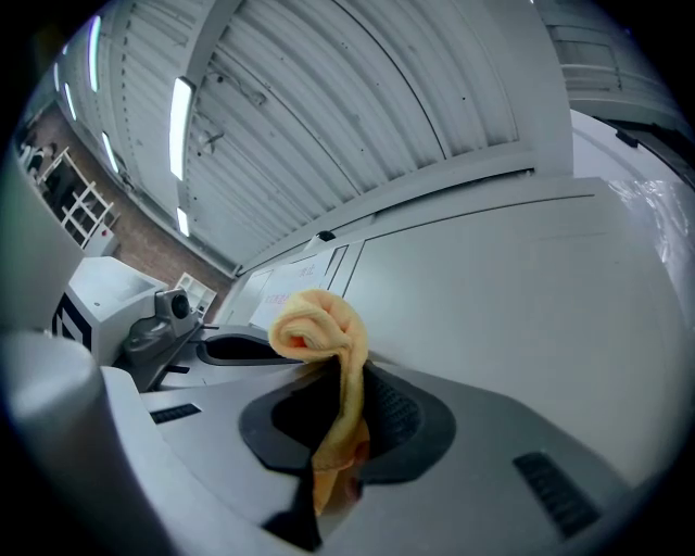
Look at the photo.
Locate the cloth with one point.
[316, 325]

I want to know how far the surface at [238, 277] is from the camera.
447.7 centimeters

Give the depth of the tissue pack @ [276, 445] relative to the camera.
I can't spot any tissue pack.

